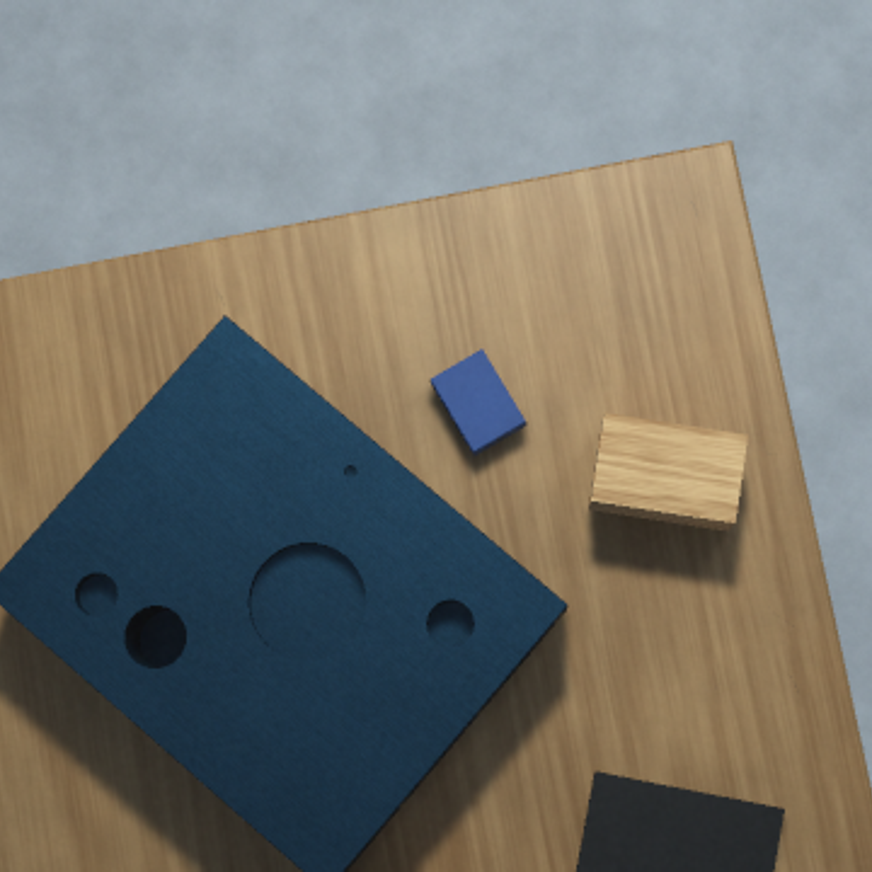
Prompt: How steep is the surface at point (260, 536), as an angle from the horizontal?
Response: 0 degrees

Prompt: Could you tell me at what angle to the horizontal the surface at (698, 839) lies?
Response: 0 degrees

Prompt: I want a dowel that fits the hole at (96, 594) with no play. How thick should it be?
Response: 2 centimetres

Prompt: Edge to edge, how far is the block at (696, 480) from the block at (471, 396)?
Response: 4 centimetres

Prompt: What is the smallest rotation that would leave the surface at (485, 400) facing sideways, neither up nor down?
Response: 90 degrees

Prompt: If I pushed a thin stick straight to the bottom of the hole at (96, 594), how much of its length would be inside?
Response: 1 centimetre

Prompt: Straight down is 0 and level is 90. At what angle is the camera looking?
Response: 9 degrees

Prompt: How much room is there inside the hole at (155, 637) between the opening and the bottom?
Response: 4 centimetres

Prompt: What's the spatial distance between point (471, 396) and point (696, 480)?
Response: 12 centimetres

